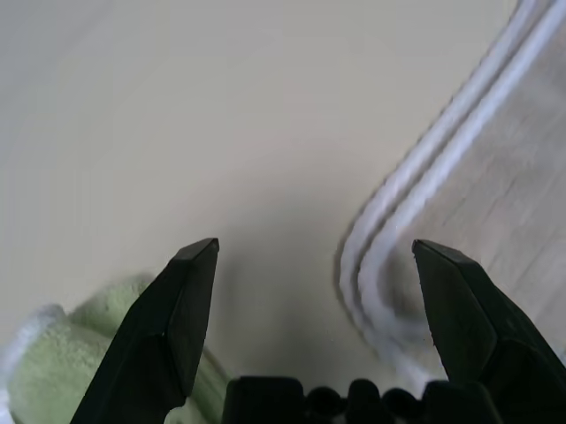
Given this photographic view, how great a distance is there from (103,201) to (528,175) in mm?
257

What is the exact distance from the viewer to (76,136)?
0.264 m

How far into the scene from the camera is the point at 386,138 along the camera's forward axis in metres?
0.208

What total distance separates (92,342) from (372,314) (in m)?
0.130

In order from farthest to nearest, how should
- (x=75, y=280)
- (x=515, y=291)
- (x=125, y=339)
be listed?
(x=75, y=280) > (x=515, y=291) > (x=125, y=339)

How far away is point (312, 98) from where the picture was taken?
22.9cm

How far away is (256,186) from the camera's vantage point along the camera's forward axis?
0.216m

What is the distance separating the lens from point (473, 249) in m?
0.174

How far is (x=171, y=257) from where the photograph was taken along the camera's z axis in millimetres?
213

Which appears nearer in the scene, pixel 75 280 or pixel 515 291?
pixel 515 291

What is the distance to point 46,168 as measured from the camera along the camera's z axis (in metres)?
0.259

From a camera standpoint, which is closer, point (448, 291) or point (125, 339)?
point (125, 339)

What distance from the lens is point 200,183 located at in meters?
0.226

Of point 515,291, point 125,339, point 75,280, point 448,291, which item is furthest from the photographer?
point 75,280

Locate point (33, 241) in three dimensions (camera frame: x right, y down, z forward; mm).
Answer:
(-172, 19, 239)

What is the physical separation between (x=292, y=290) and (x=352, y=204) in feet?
0.193

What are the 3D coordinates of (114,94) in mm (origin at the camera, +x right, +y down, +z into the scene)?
(-131, -94, 270)

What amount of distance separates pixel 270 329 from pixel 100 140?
18.7 centimetres

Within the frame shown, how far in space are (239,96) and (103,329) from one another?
0.546 ft

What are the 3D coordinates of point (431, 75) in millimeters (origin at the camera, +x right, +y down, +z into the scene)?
(92, -86, 215)

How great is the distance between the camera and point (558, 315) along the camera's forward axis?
0.160 meters

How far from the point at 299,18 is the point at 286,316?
210 mm

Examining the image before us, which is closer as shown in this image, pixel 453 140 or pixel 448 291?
pixel 448 291
